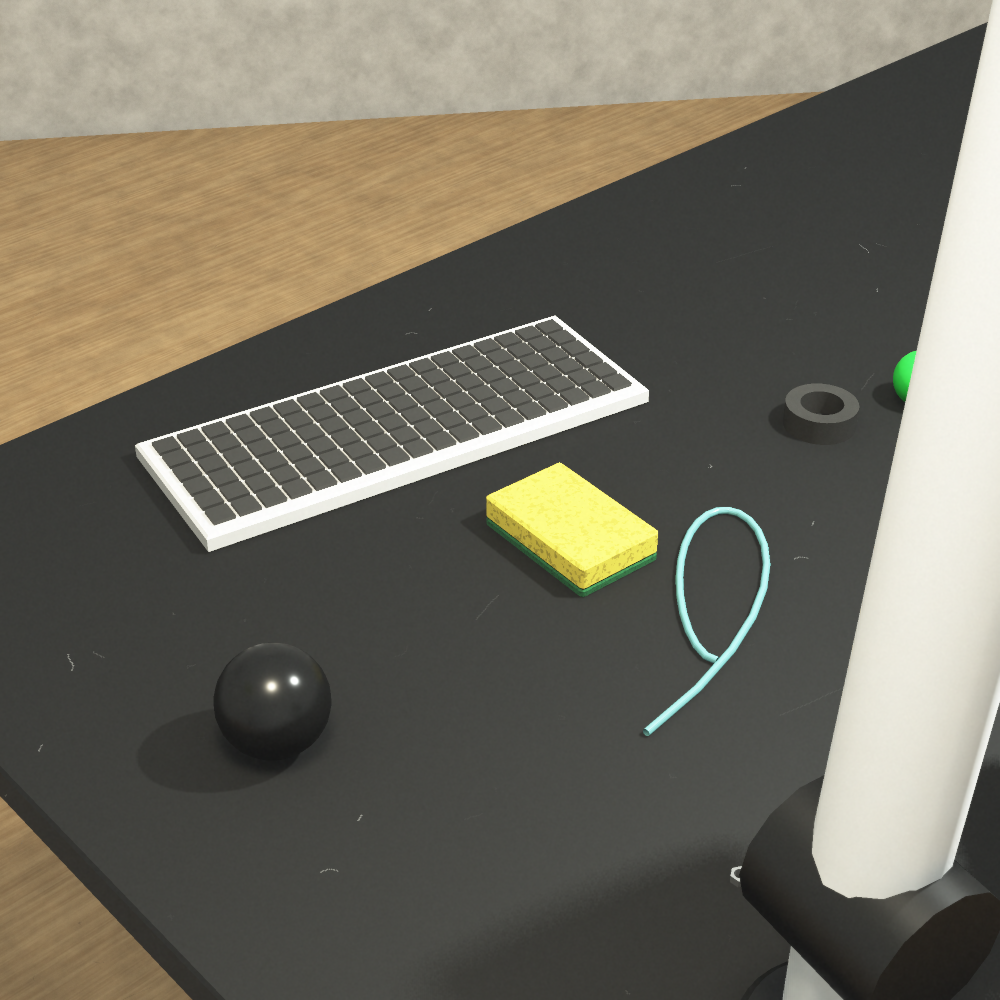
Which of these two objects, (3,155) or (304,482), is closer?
(304,482)

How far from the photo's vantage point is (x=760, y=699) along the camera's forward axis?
101.3 centimetres

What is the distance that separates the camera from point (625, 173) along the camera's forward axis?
140.48 inches

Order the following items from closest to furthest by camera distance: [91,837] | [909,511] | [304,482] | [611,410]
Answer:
1. [909,511]
2. [91,837]
3. [304,482]
4. [611,410]

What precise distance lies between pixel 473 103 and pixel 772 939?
3156 millimetres

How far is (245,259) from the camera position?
3257 millimetres

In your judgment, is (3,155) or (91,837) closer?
(91,837)

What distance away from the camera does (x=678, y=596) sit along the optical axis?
108.4 cm

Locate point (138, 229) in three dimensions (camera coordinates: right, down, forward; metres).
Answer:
(-0.719, -0.538, 3.357)

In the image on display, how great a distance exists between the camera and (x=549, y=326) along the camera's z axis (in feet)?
4.378

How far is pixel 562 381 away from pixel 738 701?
1.135 ft

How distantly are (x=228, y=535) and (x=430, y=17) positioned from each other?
9.089 ft

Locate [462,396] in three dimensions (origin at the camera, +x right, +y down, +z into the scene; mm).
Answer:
(-28, -77, 1252)

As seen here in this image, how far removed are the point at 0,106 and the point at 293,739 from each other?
9.980 feet

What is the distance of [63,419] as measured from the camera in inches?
49.47

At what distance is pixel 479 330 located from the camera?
1.363 meters

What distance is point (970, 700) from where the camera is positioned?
0.623 meters
